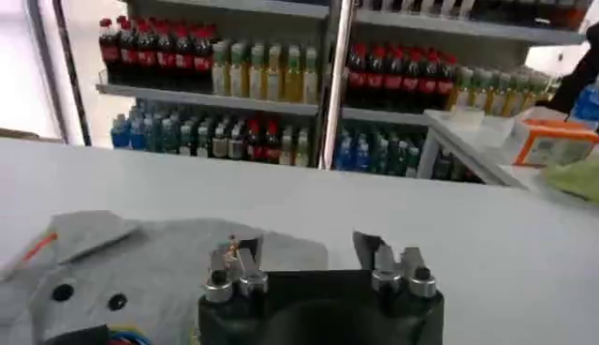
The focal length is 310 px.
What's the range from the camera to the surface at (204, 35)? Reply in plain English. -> The depth is 3.9 feet.
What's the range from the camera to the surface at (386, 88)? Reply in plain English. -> The depth is 4.1 feet.
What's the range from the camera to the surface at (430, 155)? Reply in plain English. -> The depth is 3.7 feet.
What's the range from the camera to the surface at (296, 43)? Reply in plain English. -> The depth is 4.9 feet.
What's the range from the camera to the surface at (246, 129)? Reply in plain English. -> The depth is 4.6 feet.
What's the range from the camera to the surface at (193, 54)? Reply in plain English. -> The depth is 3.9 feet.
